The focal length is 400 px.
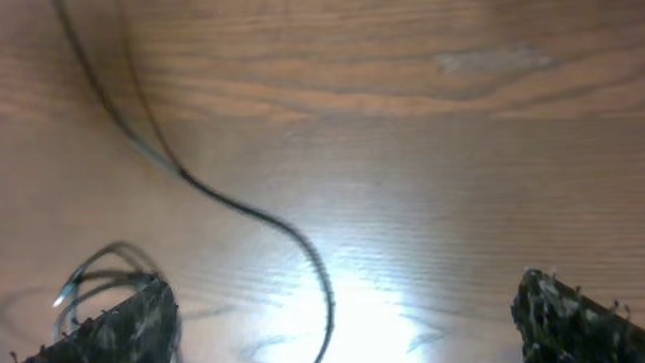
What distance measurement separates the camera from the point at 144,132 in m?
0.39

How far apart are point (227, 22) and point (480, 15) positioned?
21.5 centimetres

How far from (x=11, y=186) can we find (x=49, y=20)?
18.3 centimetres

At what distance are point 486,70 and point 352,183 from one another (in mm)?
140

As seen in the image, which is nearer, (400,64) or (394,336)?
(400,64)

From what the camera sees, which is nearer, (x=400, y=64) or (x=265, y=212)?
(x=400, y=64)

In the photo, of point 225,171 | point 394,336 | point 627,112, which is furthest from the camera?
point 225,171

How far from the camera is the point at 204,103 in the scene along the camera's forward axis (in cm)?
37.0

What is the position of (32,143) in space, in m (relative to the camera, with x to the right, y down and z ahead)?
(-0.306, -0.040, 0.427)

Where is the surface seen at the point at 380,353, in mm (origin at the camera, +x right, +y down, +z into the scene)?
(51, 150, 349)

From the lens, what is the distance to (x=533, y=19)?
0.29 meters

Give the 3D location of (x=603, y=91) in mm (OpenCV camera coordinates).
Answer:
(208, -66, 284)

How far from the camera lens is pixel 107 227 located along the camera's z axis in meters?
0.41

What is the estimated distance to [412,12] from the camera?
31.4cm

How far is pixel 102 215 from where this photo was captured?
1.355 ft

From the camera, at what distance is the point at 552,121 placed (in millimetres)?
295

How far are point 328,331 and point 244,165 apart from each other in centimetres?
16.7

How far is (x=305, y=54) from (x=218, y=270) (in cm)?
21.5

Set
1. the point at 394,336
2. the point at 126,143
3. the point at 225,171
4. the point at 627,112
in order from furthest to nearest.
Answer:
the point at 126,143
the point at 225,171
the point at 394,336
the point at 627,112

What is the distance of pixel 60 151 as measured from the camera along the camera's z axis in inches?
16.48

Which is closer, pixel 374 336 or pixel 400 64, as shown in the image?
pixel 400 64

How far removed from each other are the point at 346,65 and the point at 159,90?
0.18m

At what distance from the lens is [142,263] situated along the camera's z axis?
0.41 metres
